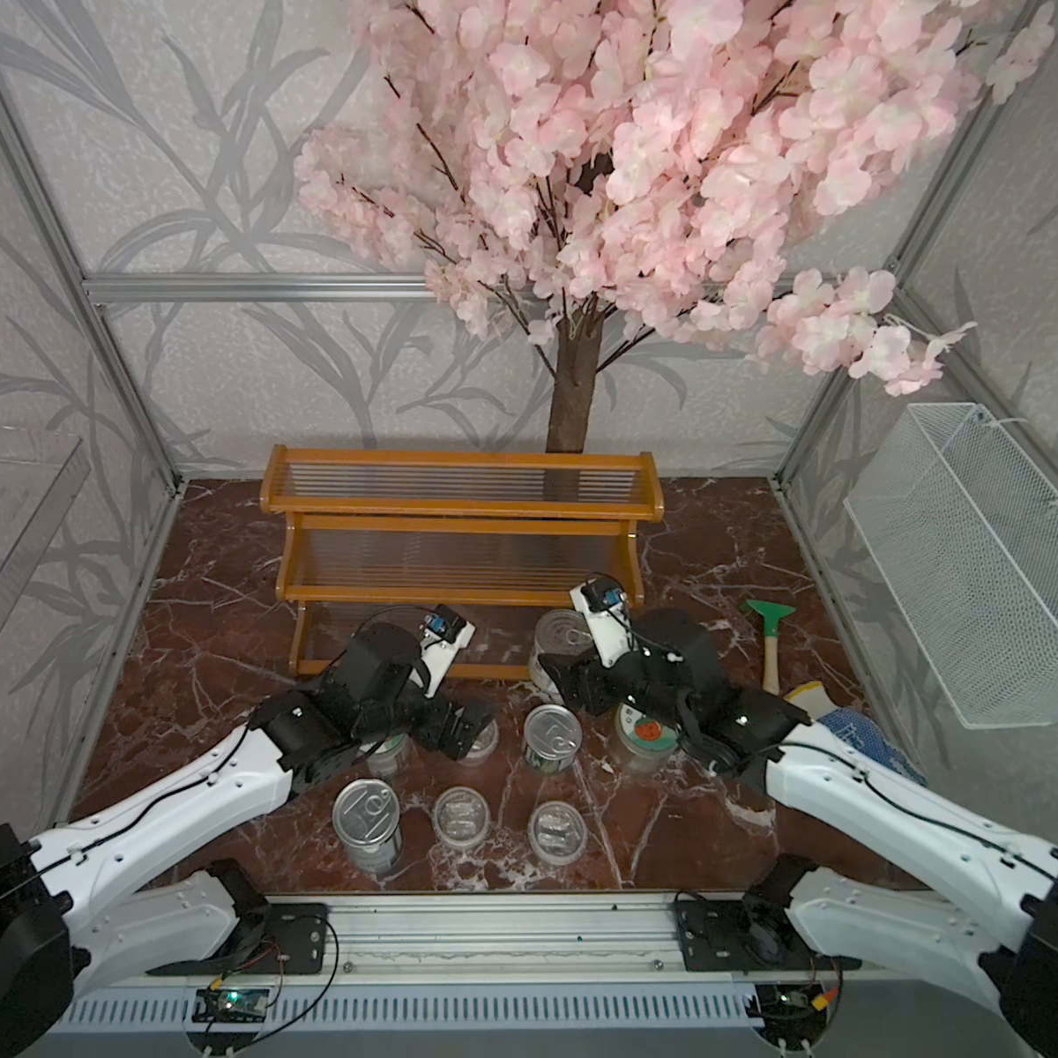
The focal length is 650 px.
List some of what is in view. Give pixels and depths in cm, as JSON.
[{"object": "green white tin can", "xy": [368, 814], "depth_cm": 73.5}, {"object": "white wire mesh basket", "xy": [1017, 600], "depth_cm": 63.0}, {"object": "green circuit board", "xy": [249, 1000], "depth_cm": 72.1}, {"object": "pink blossom artificial tree", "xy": [641, 170], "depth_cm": 46.7}]
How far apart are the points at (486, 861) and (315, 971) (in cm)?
22.7
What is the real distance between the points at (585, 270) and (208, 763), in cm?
55.3
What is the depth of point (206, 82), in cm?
78.0
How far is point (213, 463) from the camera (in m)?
1.25
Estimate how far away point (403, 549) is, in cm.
111.8
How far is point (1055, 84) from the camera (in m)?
0.73
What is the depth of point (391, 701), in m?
0.63
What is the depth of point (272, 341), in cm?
105.6
